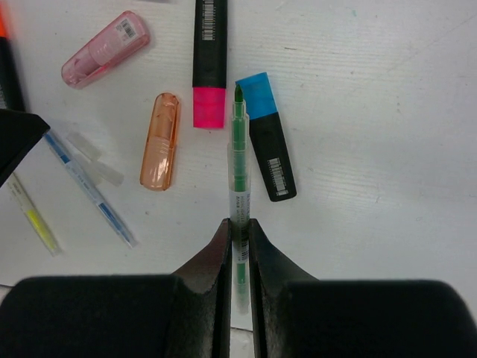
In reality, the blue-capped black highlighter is 2.5 centimetres wide.
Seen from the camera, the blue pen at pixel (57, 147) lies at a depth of 27.1 centimetres.
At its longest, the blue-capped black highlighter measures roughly 10.3 centimetres.
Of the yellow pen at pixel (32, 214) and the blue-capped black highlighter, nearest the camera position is the blue-capped black highlighter.
